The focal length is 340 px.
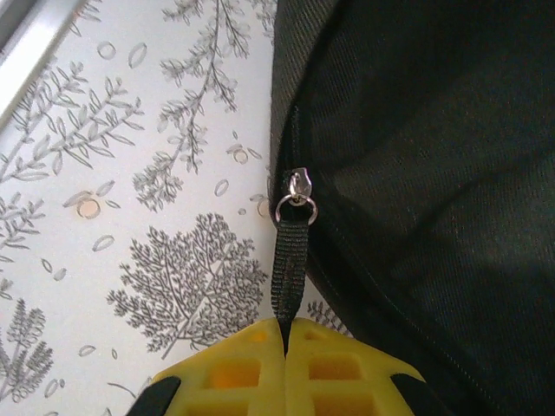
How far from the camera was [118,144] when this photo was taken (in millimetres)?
132

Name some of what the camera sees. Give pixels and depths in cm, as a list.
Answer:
- silver zip slider (297,186): 10.3 cm

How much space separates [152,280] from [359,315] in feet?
0.268

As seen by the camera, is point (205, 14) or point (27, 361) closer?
point (27, 361)

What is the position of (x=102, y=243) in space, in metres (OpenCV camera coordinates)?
(-0.068, 0.014, 0.129)

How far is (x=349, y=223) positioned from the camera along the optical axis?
0.394 feet

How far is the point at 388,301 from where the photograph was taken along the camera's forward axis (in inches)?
4.70

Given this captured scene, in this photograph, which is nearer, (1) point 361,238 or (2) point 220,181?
(1) point 361,238

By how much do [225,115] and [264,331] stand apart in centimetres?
9.9

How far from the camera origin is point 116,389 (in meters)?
0.128

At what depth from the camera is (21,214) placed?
0.119m

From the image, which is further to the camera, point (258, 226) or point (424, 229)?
point (258, 226)

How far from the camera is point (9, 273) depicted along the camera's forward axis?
0.117 m

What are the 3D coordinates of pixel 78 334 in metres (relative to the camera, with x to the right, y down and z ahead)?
(-0.075, 0.047, 0.124)

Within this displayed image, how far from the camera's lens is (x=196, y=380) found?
2.45 inches

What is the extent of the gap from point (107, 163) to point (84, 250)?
34 millimetres

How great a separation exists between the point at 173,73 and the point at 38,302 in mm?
102

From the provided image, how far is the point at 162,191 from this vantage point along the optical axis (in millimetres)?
138
